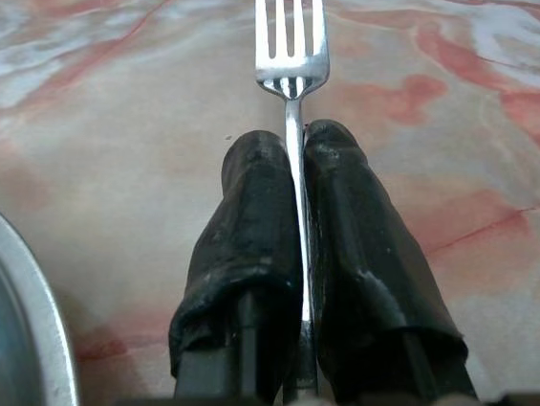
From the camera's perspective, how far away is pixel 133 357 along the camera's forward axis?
0.093 m

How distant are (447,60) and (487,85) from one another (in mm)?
24

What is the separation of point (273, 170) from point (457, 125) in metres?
0.103

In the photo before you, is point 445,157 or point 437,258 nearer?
point 437,258

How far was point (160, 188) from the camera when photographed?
12.7cm

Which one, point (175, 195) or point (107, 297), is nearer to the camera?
point (107, 297)

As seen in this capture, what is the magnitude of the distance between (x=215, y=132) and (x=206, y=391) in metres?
0.100

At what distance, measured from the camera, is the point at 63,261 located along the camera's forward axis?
0.110 metres

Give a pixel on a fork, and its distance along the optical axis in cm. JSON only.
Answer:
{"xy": [292, 69], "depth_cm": 12.6}

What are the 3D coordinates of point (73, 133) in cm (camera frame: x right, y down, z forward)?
(-7.5, -2.6, 14.5)

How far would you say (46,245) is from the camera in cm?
11.4

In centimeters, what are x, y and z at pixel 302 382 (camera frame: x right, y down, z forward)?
(0.6, 3.5, 7.5)

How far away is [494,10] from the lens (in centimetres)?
22.0

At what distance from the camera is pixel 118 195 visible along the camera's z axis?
0.410ft

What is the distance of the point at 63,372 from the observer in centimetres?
6.5

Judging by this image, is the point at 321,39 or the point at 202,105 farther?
the point at 202,105

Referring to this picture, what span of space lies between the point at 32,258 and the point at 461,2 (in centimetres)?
25.6

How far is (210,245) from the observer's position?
72 millimetres
